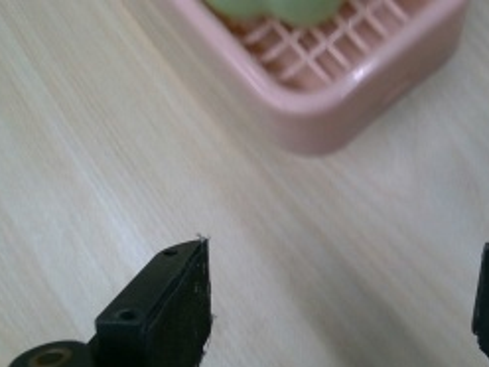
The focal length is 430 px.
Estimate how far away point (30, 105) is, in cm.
17.8
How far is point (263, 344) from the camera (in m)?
0.153
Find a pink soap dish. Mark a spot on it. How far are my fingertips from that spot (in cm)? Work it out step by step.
Where the fingertips would meet: at (334, 261), depth ≈ 11.2 cm
Pink soap dish: at (340, 91), depth ≈ 13.0 cm
Forward = object depth - fingertip depth = 13.0 - 11.2 = 1.8 cm
Right of the fingertips ≈ 0.3 cm
Down from the fingertips ≈ -5.0 cm
Distance = sqrt(forward^2 + right^2 + down^2) = sqrt(1.8^2 + 0.3^2 + (-5.0)^2) = 5.3 cm
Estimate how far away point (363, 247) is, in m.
0.154
